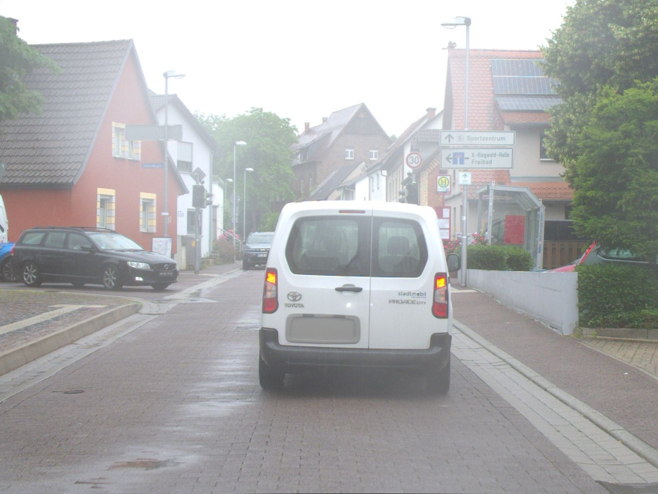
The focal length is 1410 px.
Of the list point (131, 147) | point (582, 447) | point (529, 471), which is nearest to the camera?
point (529, 471)

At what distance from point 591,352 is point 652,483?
353 inches

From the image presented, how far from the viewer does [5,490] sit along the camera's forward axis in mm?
8447

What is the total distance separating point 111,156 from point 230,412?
35.9m

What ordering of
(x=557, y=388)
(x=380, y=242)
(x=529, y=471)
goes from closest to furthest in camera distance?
(x=529, y=471), (x=380, y=242), (x=557, y=388)

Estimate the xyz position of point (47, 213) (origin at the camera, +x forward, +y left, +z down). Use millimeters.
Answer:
(46274, 9230, -1087)

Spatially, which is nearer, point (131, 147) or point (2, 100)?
point (2, 100)

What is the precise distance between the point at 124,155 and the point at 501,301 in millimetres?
23917

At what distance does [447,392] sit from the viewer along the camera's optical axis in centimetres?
1239

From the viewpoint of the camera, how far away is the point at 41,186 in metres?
46.3

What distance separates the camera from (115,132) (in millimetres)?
47569

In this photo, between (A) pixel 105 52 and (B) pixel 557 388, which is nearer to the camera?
(B) pixel 557 388

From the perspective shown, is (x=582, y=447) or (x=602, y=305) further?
(x=602, y=305)

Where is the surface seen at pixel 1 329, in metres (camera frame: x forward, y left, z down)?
(18.21, 4.22, 1.06)

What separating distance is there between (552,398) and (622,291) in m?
6.83

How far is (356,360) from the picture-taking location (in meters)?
12.3

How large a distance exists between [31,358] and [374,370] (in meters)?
5.10

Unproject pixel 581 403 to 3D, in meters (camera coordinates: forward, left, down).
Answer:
(12.68, -2.28, 1.40)

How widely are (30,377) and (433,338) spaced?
4731 mm

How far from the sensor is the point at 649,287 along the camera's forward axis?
64.3 feet

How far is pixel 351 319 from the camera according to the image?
1230cm

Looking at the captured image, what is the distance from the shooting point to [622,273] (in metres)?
19.8

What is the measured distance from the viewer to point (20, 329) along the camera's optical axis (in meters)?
18.7
